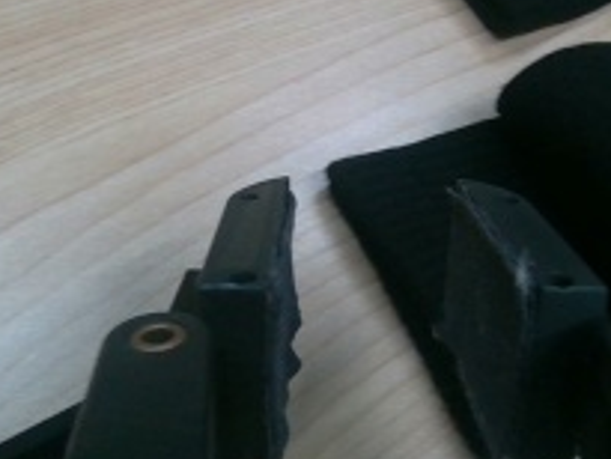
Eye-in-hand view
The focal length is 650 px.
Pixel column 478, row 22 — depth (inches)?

7.1 in

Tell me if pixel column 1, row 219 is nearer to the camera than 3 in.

No

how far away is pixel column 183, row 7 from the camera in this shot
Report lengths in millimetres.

166 mm

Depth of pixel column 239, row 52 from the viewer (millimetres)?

162 mm

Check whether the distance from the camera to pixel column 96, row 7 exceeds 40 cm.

No

